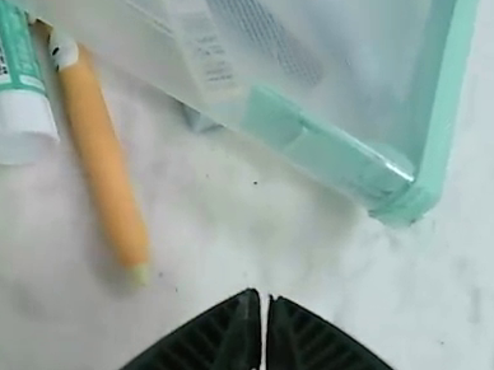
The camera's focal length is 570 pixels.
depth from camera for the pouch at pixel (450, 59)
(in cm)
18.6 centimeters.
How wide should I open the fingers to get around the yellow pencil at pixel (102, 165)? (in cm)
1.2 centimeters.
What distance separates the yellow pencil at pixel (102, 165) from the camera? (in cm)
16.0 centimeters.
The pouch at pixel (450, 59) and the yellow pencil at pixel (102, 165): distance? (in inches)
4.5 inches.
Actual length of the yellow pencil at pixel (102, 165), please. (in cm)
7.6 centimeters.
